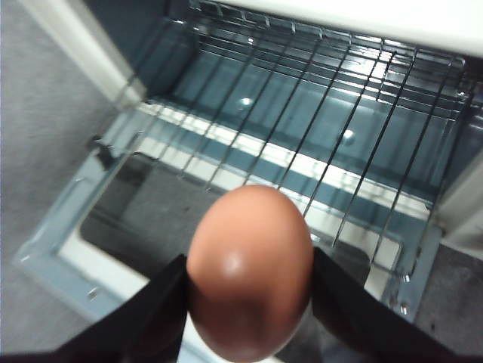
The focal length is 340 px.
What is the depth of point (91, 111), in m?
0.395
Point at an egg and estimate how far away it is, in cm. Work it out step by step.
Position in the image: (250, 255)
Opposite edges: (188, 273), (311, 273)
Apparent span = 311 - 188 = 123 px
Actual span: about 3.8 cm
Depth = focal length * actual span / apparent span = 340 * 3.8 / 123 = 10.5 cm
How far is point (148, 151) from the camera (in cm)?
33.3
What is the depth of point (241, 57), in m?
0.355
